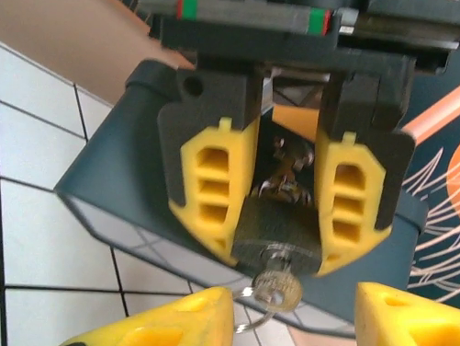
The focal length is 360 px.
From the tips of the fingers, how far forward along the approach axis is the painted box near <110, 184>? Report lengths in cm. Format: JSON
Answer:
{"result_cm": 6.0}
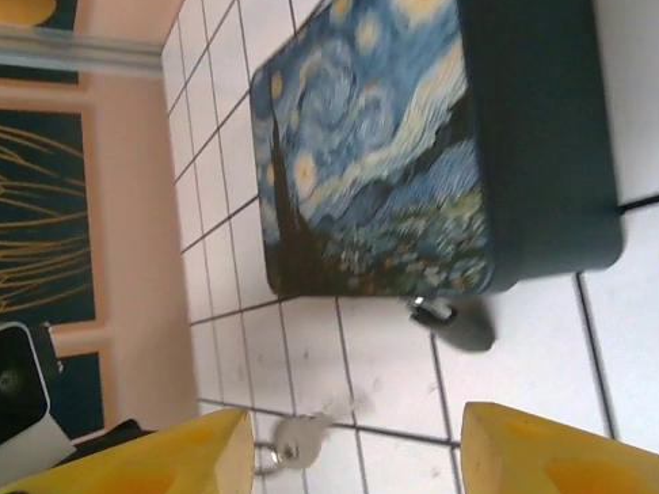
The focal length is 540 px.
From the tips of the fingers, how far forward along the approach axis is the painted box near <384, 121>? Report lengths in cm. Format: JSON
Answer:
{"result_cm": 13.1}
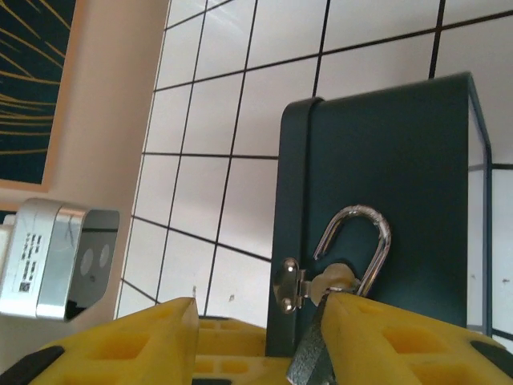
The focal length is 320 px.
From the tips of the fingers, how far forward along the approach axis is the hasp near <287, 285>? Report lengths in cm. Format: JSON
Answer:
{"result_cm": 3.4}
